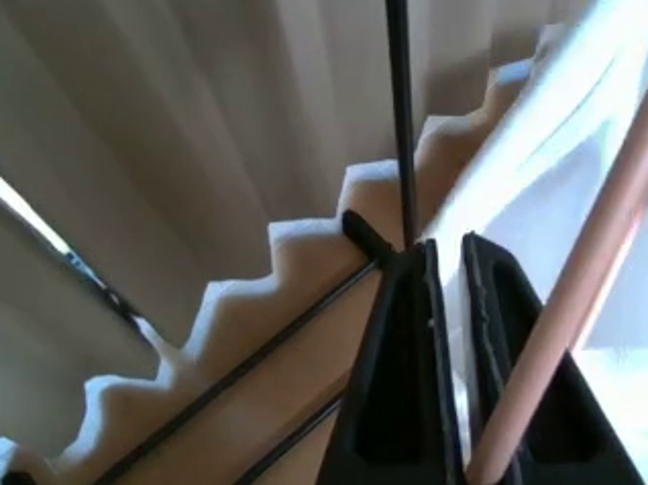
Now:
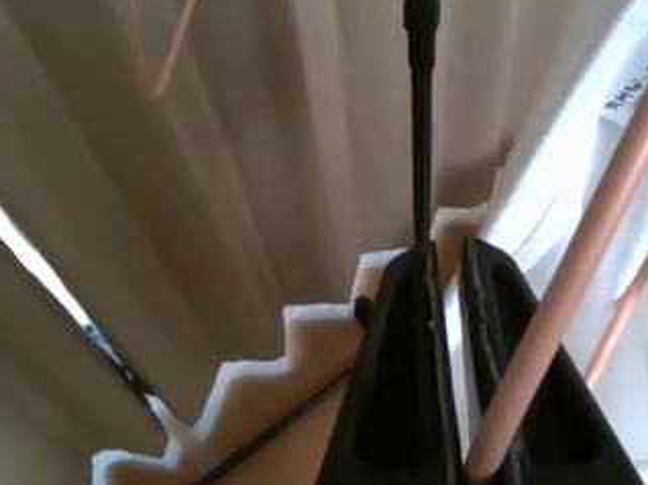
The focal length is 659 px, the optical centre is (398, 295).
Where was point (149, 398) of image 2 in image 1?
[137, 320]
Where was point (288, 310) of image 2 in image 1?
[272, 227]
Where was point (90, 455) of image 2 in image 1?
[82, 382]
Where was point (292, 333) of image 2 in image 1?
[278, 249]
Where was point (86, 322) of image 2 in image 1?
[66, 250]
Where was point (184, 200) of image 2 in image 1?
[150, 114]
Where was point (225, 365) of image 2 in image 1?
[211, 286]
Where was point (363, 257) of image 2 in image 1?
[349, 170]
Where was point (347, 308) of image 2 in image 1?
[334, 223]
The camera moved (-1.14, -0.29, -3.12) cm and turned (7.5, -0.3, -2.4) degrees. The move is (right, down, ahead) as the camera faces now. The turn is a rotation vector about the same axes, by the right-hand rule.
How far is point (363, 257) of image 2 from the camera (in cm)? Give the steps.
In image 1: (349, 170)
Lens distortion: small
Corrected for the turn = (349, 170) rotated by (-7.5, 0.3, 2.4) degrees = (357, 256)
Disparity in x = 357 − 363 = -6 px, too small to triangulate
Depth by eye ≈ 132.7 cm
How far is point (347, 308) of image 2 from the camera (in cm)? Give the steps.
In image 1: (334, 223)
Lens distortion: small
Corrected for the turn = (334, 223) rotated by (-7.5, 0.3, 2.4) degrees = (339, 307)
Disparity in x = 339 − 347 = -8 px, too small to triangulate
Depth by eye ≈ 130.9 cm
